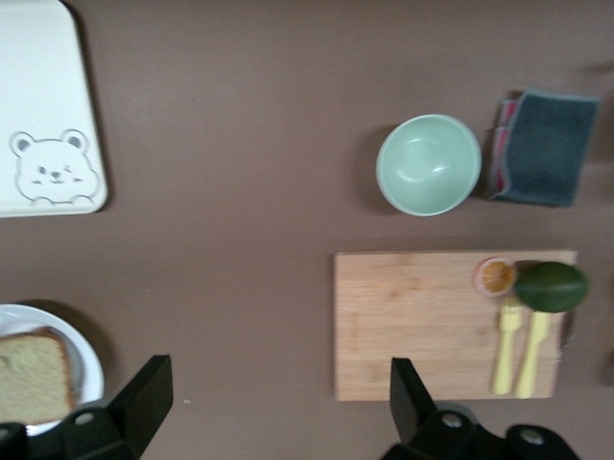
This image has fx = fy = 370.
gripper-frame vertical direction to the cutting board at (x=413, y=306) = down
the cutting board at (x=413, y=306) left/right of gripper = right
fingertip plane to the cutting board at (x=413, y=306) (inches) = 14.1
